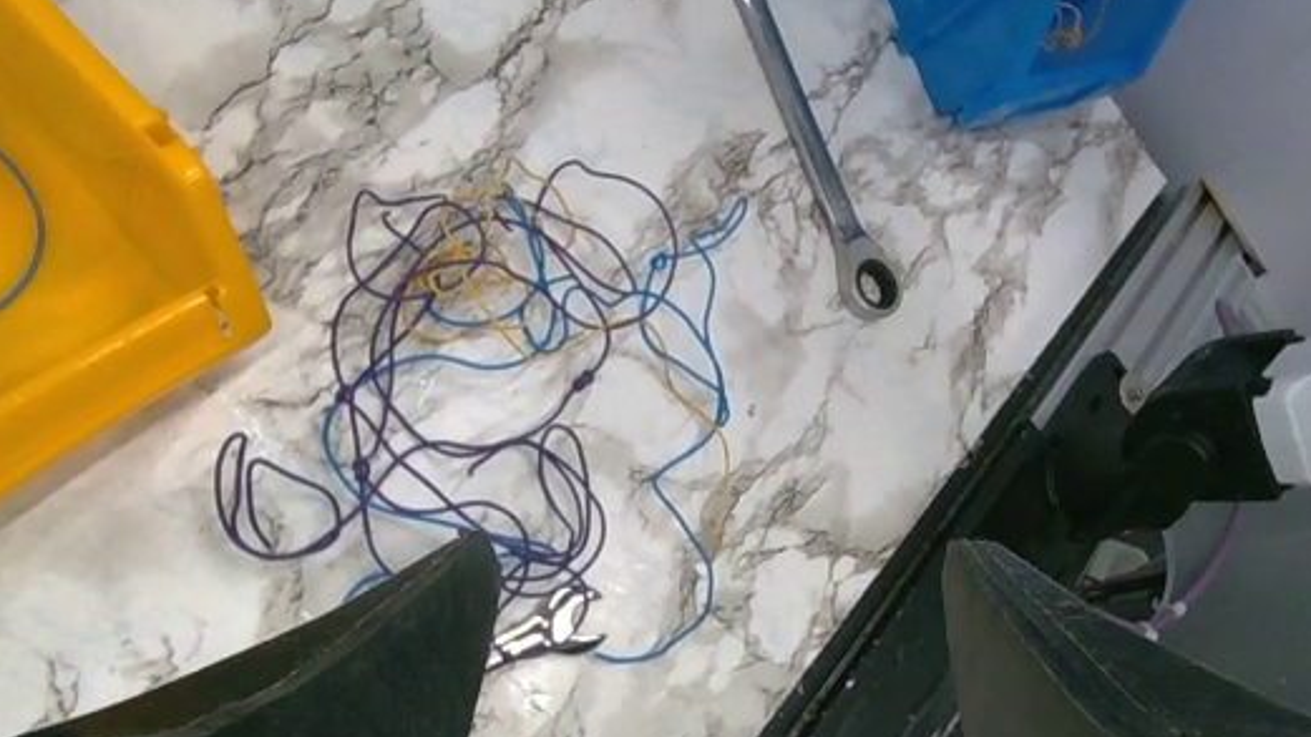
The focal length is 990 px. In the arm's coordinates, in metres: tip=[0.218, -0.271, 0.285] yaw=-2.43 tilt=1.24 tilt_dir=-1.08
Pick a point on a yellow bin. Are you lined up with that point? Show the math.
Yellow bin: pixel (104, 277)
Where the gripper would land if lowered vertically: (370, 671)
Gap right in the picture ≈ -0.105 m
Gap up in the picture ≈ 0.130 m
Picture right, in the arm's axes = (cos(yaw), sin(yaw)) = (cos(-2.43), sin(-2.43)) = (-0.757, -0.653)
Picture up, in the arm's axes = (-sin(yaw), cos(yaw)) = (0.653, -0.757)
Move = gap right × picture right + gap up × picture up = -0.105 × (-0.757, -0.653) + 0.130 × (0.653, -0.757) = (0.164, -0.030) m
Target = tip + move = (0.218, -0.271) + (0.164, -0.030) = (0.382, -0.301) m
Length of the move = √(0.164² + (-0.030)²) = 0.167 m
Lined up (within 0.02 m)? 0.167 ≥ 0.02, so no
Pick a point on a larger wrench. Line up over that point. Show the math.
Larger wrench: pixel (866, 277)
Where the gripper would land if lowered vertically: (370, 671)
Gap right in the picture ≈ 0.233 m
Gap up in the picture ≈ 0.218 m
Picture right, in the arm's axes = (cos(yaw), sin(yaw)) = (cos(-2.43), sin(-2.43)) = (-0.757, -0.653)
Picture up, in the arm's axes = (-sin(yaw), cos(yaw)) = (0.653, -0.757)
Move = gap right × picture right + gap up × picture up = 0.233 × (-0.757, -0.653) + 0.218 × (0.653, -0.757) = (-0.034, -0.317) m
Target = tip + move = (0.218, -0.271) + (-0.034, -0.317) = (0.184, -0.588) m
Length of the move = √((-0.034)² + (-0.317)²) = 0.319 m
Already lined up (within 0.02 m)? 0.319 ≥ 0.02, so no
